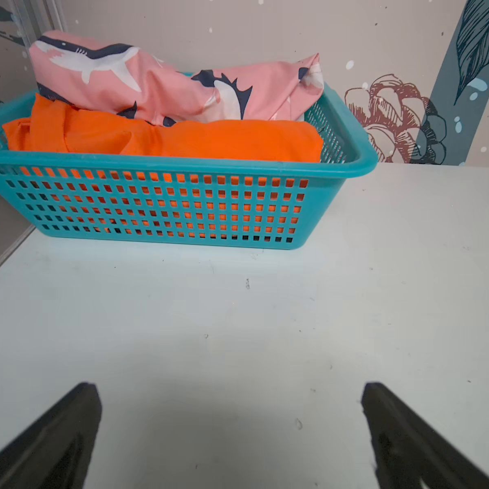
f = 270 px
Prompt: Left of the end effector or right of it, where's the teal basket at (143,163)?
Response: Left, as far as I can tell.

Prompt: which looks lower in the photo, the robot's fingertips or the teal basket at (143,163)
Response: In the photo, the robot's fingertips appear lower than the teal basket at (143,163).

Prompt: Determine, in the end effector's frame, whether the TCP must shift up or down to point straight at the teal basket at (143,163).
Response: The gripper should go up.

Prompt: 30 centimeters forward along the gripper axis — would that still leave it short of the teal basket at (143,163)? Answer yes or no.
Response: No

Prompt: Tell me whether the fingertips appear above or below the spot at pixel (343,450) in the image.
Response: In the image, the fingertips are above the spot at pixel (343,450).

